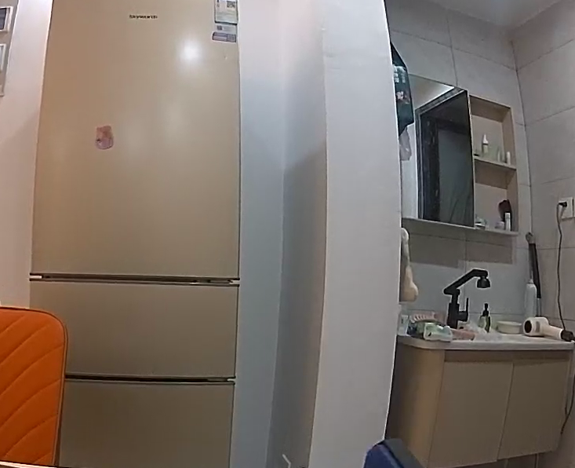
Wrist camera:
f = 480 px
Comparing the point at column 27, row 449 and the point at column 254, row 424, the smaller distance from the camera belongs to the point at column 27, row 449.
The point at column 99, row 7 is at a depth of 1.2 metres.
In camera coordinates, the point at column 408, row 312 has a depth of 1.8 metres.
The extra depth of the point at column 286, row 266 over the point at column 130, row 133 is 0.5 metres.
